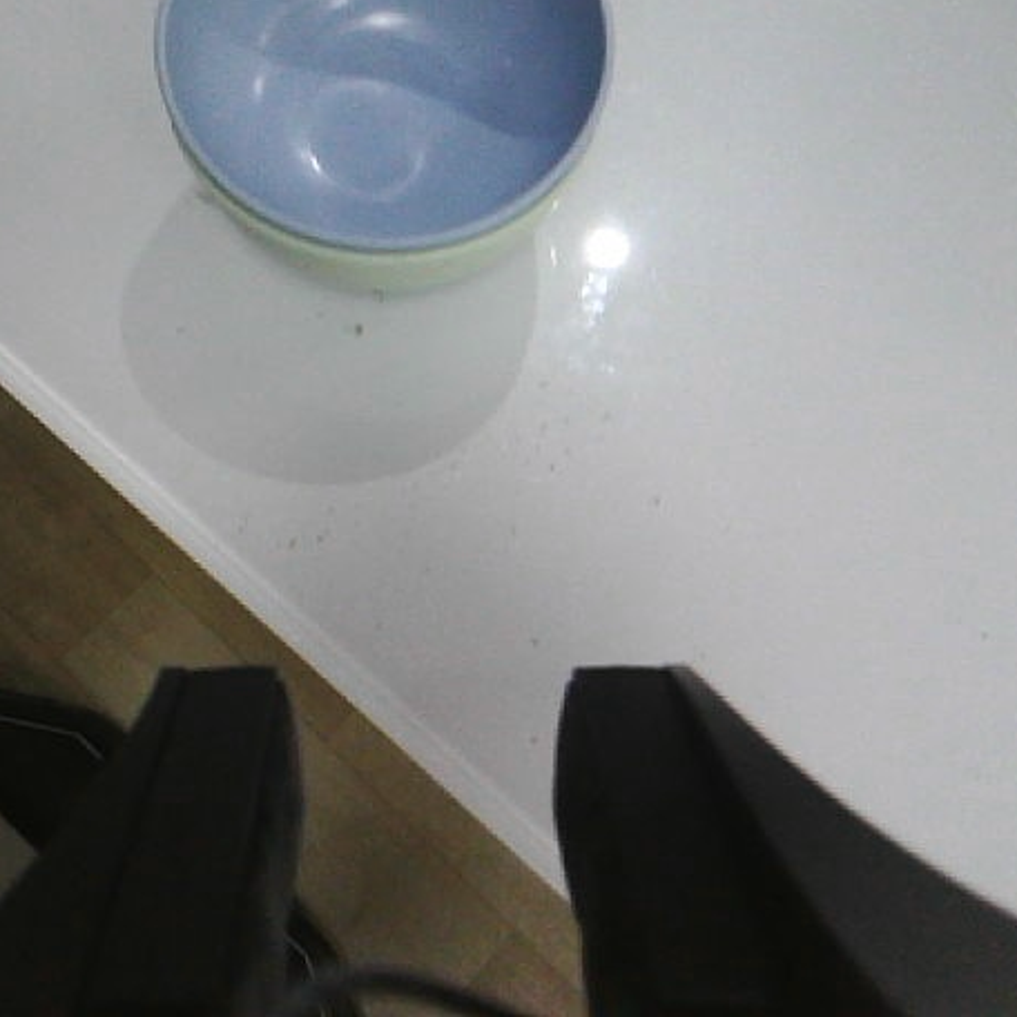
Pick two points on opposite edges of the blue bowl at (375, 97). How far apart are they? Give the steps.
Physical size ≈ 12.6 cm
Edge pixels: (166, 99), (601, 99)
Size in the image = 601 − 166 = 435 px
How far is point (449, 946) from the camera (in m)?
0.980
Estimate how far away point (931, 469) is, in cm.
35.4
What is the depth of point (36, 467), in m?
1.110
